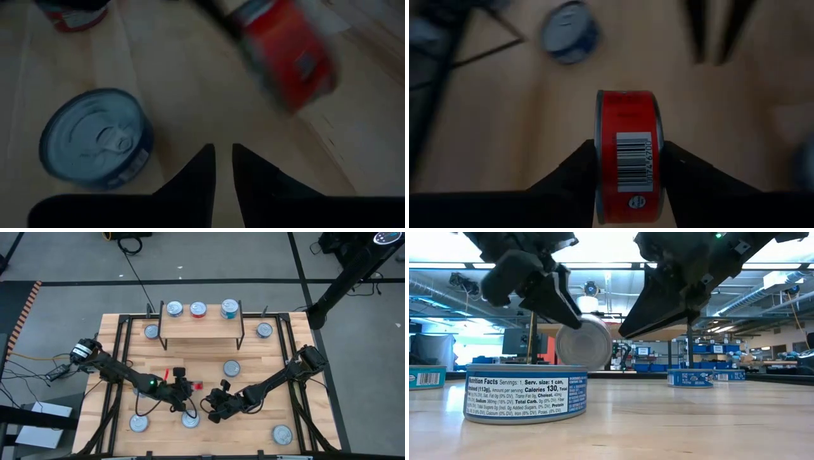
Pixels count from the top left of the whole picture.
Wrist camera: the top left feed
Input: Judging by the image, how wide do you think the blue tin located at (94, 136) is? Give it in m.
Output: ~0.089 m
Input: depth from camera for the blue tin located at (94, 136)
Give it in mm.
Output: ~166 mm
